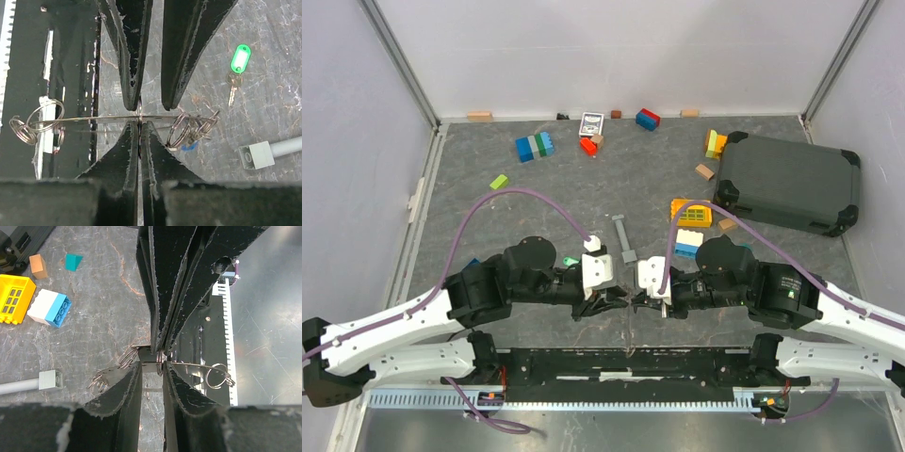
nearest to cam (pixel (142, 128)|the green-headed key seen at (241, 59)) = Pixel (142, 128)
measured depth of pixel (87, 71) = 40.0 cm
range pixel (179, 64) to the green-headed key seen at (241, 59) = 34.0 cm
proximity winner pixel (266, 136) vs pixel (179, 64) = Pixel (179, 64)
closer one (pixel (293, 85), pixel (22, 0)) = Pixel (22, 0)
